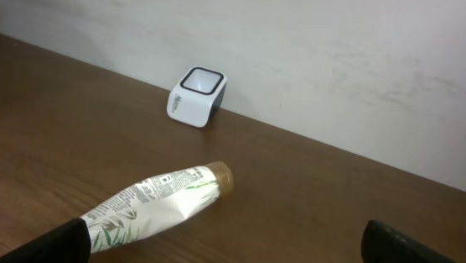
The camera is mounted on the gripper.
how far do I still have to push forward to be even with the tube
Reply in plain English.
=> Around 174 mm forward.
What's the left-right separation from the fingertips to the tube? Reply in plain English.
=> Approximately 63 mm left.
